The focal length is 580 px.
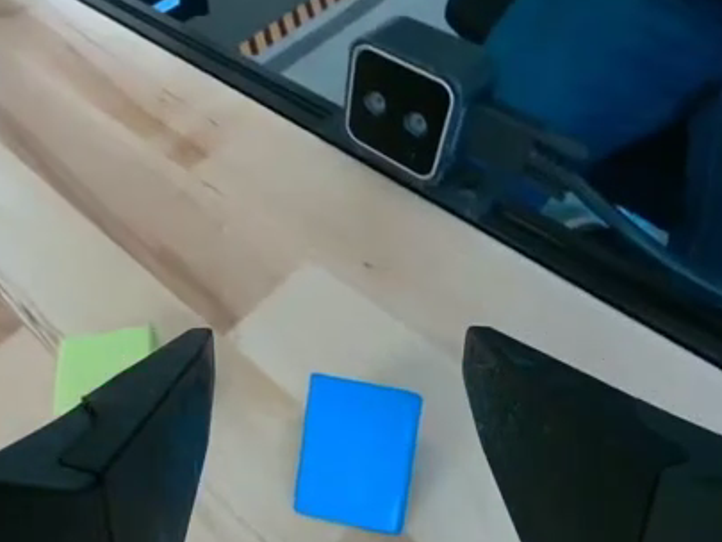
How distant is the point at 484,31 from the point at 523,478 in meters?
0.798

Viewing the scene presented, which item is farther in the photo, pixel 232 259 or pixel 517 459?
pixel 232 259

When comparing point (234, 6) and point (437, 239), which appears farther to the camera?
point (234, 6)

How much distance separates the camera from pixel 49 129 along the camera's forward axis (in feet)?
0.822

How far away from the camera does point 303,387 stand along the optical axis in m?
0.183

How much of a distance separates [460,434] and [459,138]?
99mm

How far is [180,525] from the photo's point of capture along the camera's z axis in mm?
82

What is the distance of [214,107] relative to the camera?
26.1cm

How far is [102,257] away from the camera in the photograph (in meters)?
0.209

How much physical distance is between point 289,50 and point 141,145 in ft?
5.278

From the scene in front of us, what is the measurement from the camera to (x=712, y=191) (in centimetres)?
59.6

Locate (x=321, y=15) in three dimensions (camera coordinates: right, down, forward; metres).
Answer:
(-0.129, -0.827, 1.842)

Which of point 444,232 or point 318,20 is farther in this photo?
point 318,20

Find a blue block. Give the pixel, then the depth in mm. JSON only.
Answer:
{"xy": [357, 453], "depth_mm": 152}

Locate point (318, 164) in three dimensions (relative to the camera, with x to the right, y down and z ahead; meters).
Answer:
(-0.018, -0.044, 0.241)

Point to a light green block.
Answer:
(106, 364)

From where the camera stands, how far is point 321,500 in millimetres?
153

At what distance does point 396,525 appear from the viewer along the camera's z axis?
0.504 ft

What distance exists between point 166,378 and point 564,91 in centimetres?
64.1
